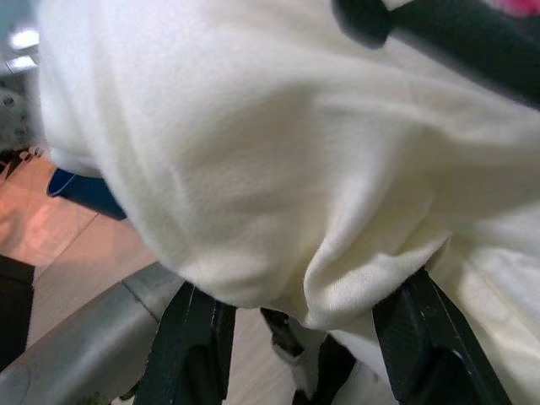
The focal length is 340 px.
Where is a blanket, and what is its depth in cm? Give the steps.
Pixel: (278, 169)
Opposite edges: (239, 306), (366, 48)
Size in the image = sqrt((366 - 239)**2 + (306 - 48)**2) = 288 px
Real size ~ 5.7 cm
Depth = focal length * real size / size in the image = 340 * 5.7 / 288 = 6.7 cm
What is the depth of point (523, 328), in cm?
8.8
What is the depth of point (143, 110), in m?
0.061
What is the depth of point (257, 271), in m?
0.069
